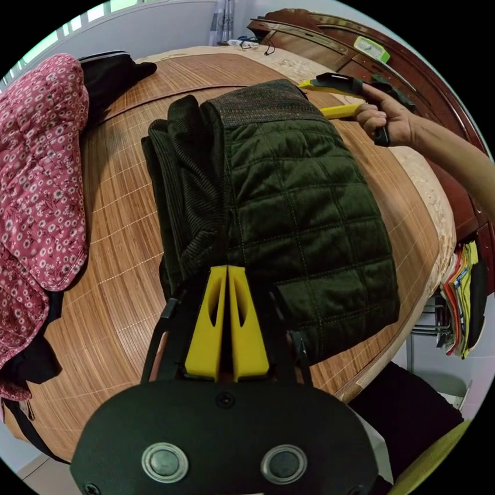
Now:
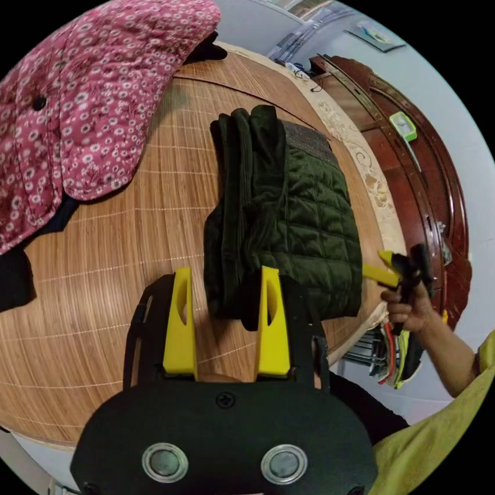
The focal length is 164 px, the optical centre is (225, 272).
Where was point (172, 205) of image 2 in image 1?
[128, 265]
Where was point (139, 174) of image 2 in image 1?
[92, 247]
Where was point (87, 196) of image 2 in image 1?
[61, 287]
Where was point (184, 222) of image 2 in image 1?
[142, 279]
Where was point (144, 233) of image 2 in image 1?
[112, 303]
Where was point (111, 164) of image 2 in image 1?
[61, 257]
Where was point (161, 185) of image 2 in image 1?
[113, 249]
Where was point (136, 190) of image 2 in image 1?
[94, 264]
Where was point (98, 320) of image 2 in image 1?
[105, 382]
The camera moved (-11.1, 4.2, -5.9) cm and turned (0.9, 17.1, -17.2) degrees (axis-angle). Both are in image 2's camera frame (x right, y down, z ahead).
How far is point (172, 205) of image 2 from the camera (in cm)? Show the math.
In image 1: (128, 265)
Lens distortion: too large to triangulate
Depth by eye ~ 22.3 cm
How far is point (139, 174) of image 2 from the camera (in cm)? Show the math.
In image 1: (92, 247)
Lens distortion: too large to triangulate
Depth by eye ~ 20.3 cm
